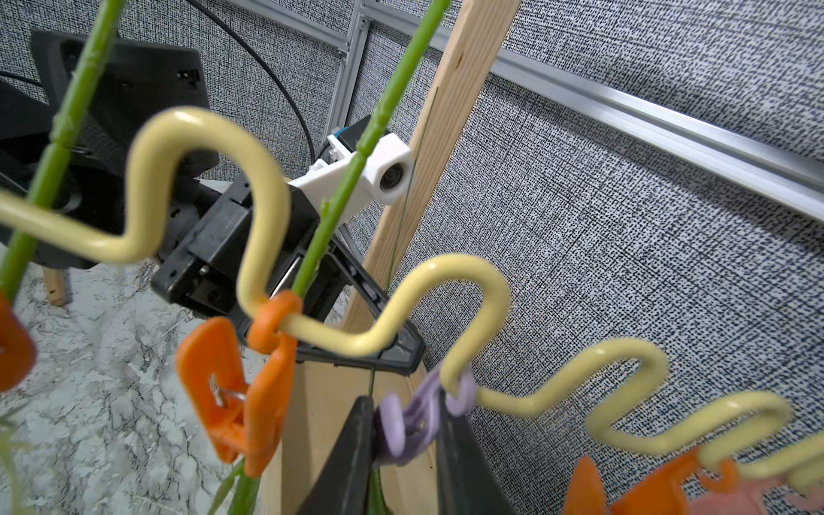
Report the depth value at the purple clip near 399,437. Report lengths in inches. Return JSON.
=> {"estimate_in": 3}
